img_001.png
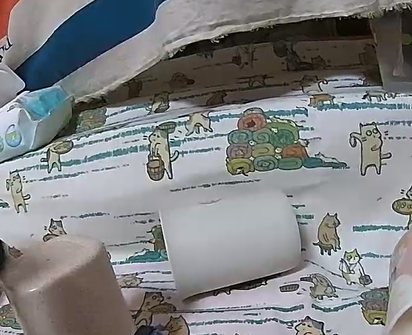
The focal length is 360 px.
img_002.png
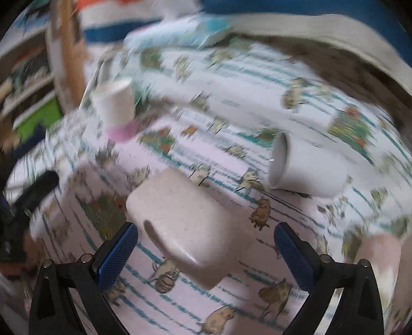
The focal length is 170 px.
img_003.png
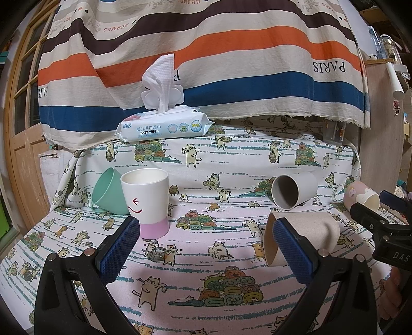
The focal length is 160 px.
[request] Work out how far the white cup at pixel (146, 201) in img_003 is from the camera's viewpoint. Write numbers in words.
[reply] two hundred twelve millimetres
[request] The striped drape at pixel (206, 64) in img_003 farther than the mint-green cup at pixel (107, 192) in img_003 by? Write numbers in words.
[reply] seventy-nine millimetres
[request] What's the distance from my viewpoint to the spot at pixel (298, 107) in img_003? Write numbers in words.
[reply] two hundred ninety-eight millimetres
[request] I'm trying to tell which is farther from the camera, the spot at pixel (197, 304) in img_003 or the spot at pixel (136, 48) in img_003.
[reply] the spot at pixel (136, 48) in img_003
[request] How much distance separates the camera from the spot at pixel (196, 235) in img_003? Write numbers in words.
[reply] two hundred fifty-eight millimetres
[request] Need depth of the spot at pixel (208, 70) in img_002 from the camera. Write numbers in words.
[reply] two hundred thirty-seven millimetres
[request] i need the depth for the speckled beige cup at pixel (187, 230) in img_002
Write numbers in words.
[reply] one hundred fourteen millimetres
